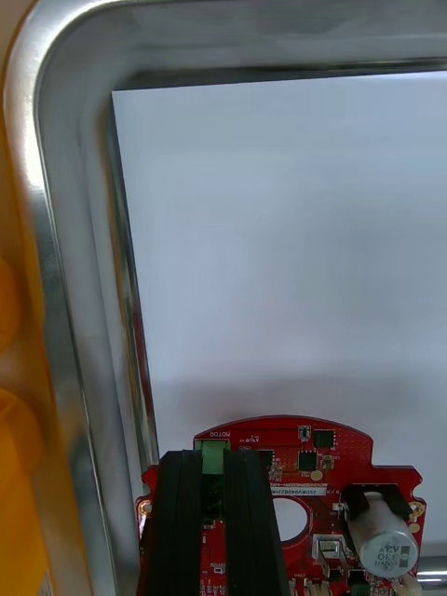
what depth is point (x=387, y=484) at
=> 11.6 centimeters
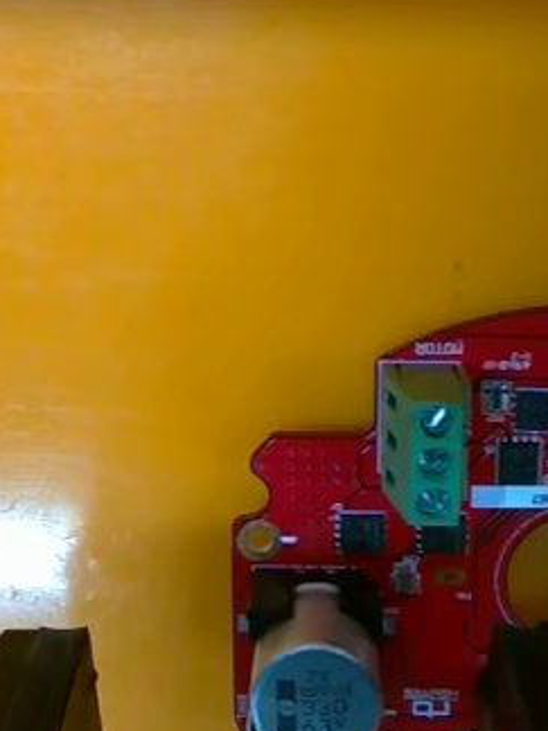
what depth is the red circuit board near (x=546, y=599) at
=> 12.6 centimeters
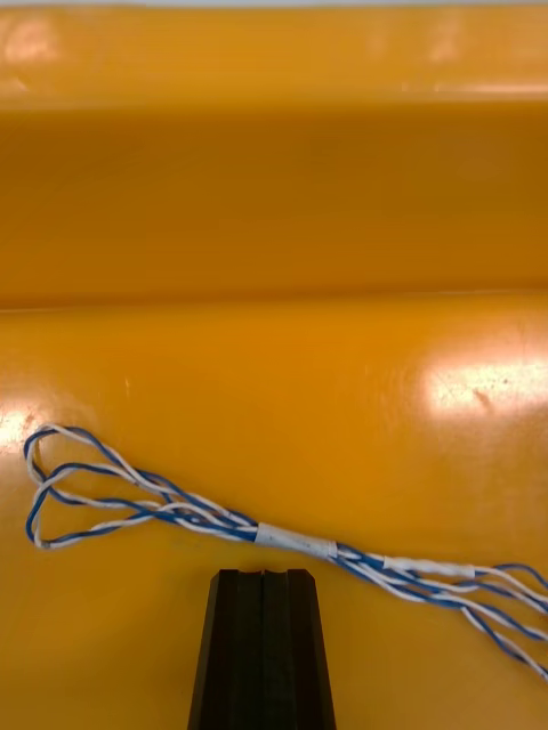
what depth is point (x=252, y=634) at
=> 8.5 centimeters
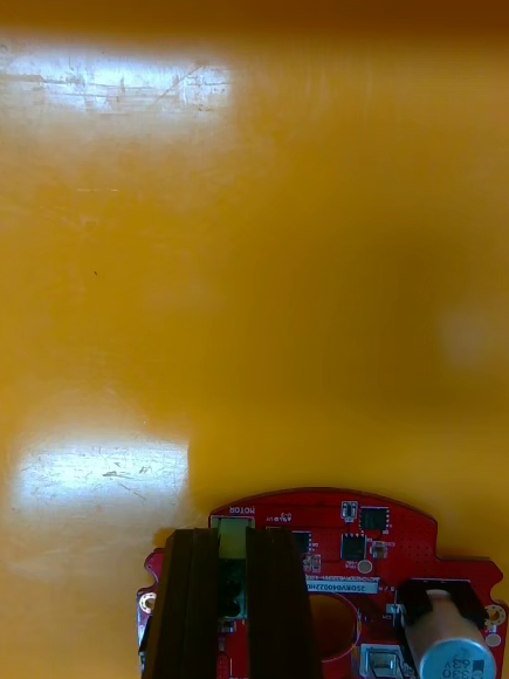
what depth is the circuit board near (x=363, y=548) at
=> 11.5 centimeters
